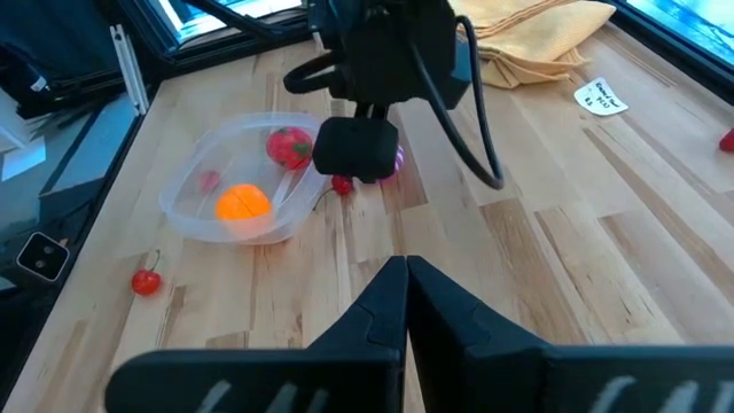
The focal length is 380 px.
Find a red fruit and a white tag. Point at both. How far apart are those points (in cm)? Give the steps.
Red fruit: at (289, 145), depth ≈ 41.9 cm
White tag: at (594, 96), depth ≈ 42.6 cm
Offset in the image plane ≈ 35.3 cm
Depth offset = 42.6 - 41.9 = 0.7 cm
Distance = √(offset in the image plane² + depth offset²) = √(35.3² + 0.7²) = 35.3 cm
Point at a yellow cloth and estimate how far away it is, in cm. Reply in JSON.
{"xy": [531, 32], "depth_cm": 51.8}
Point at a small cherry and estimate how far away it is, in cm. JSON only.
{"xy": [146, 279], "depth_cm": 36.2}
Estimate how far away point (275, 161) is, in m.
0.44
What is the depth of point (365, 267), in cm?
33.8
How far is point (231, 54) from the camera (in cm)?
68.4
